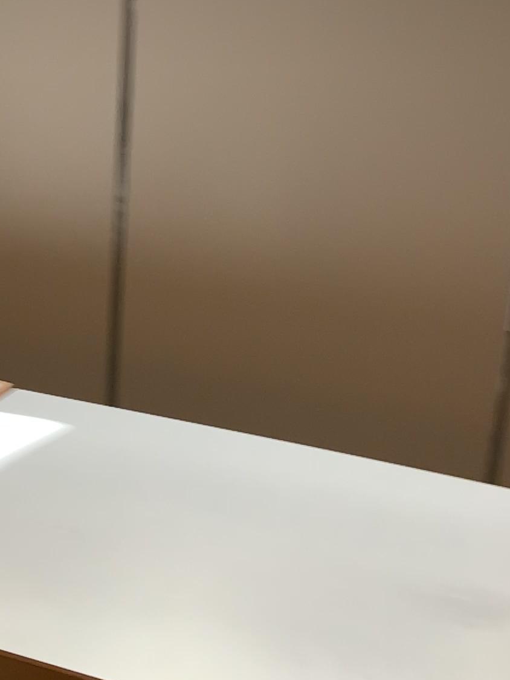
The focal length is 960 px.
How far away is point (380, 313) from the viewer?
2.89 meters

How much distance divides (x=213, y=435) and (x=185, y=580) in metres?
0.57

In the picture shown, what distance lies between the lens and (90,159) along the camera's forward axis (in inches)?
117

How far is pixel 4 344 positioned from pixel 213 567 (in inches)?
74.5

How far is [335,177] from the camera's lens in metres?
2.80

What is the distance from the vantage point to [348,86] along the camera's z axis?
2719 mm

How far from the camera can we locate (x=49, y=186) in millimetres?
3042

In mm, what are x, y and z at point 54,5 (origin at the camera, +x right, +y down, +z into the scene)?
(-614, -1025, 2867)

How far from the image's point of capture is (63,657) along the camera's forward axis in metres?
1.32

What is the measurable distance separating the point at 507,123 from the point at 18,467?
1622 millimetres

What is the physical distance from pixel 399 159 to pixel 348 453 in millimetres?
906

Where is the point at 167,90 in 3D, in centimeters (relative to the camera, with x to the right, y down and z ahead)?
(-26, -75, 286)

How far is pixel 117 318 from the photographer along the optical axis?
3116mm

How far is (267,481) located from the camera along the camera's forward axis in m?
1.88

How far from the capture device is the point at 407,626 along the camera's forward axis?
1458 millimetres

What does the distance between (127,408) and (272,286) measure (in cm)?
65

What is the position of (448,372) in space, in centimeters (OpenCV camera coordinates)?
(57, 9, 288)
